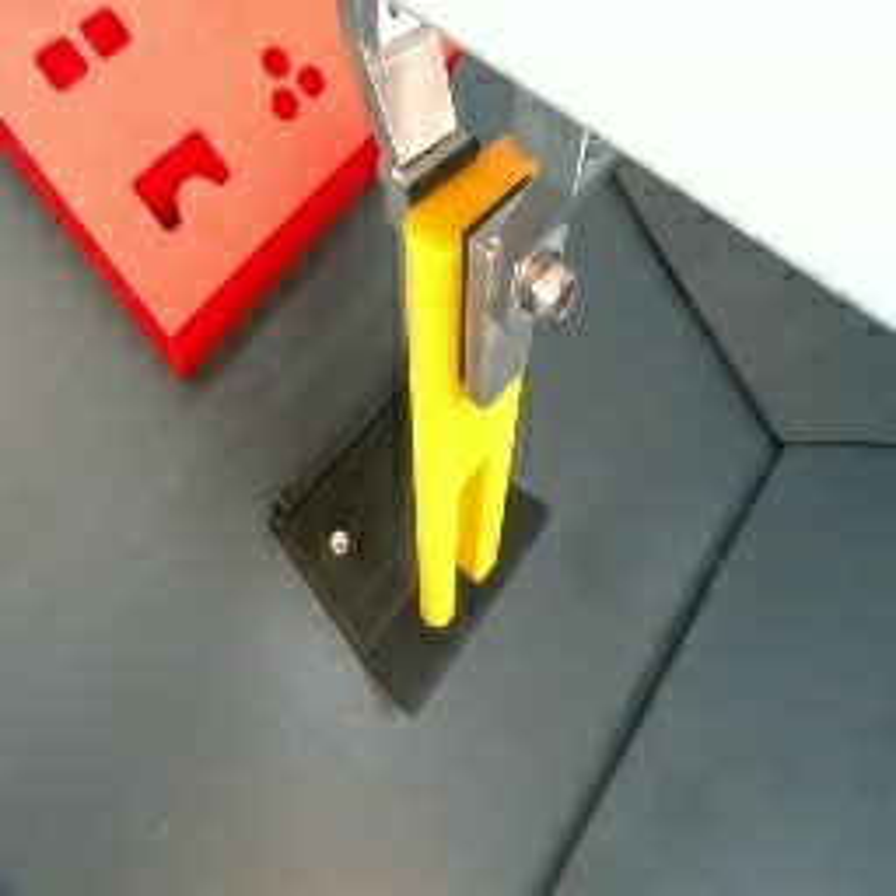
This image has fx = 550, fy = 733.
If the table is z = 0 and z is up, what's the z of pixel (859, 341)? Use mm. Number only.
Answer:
64
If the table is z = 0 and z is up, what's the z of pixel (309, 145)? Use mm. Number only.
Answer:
50
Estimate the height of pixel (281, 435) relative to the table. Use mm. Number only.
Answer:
0
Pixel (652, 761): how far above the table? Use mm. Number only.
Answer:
19
